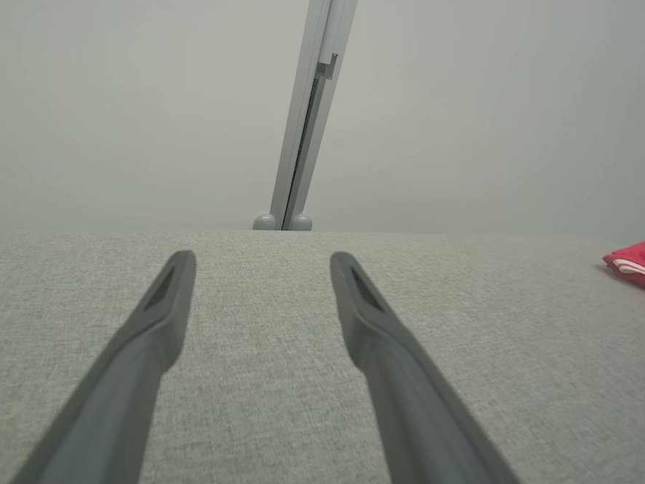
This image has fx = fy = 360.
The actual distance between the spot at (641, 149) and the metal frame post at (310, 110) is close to 30.9 inches.
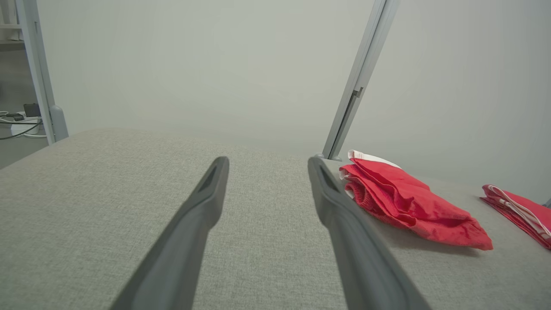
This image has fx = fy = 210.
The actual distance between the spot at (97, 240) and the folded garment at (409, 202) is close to 14.2 inches.
